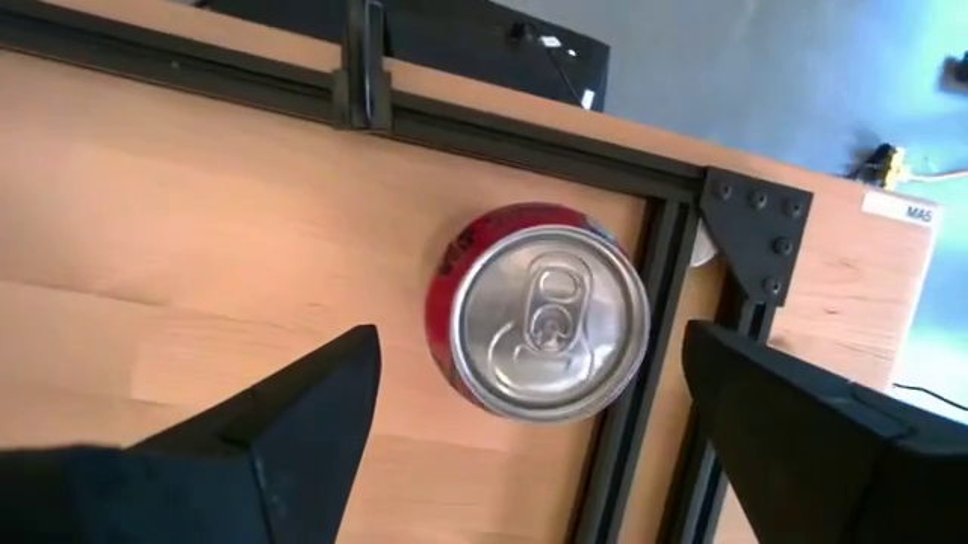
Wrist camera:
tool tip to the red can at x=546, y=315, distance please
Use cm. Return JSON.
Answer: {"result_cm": 2.3}
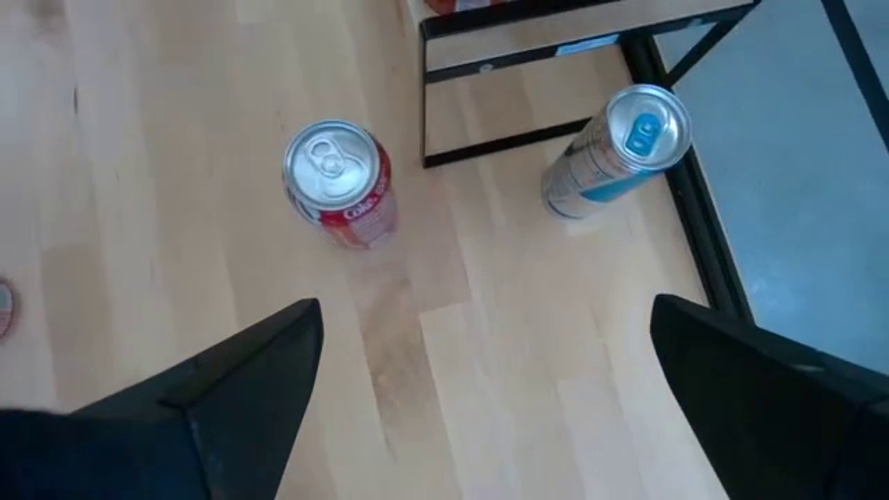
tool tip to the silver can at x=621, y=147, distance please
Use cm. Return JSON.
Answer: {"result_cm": 19.2}
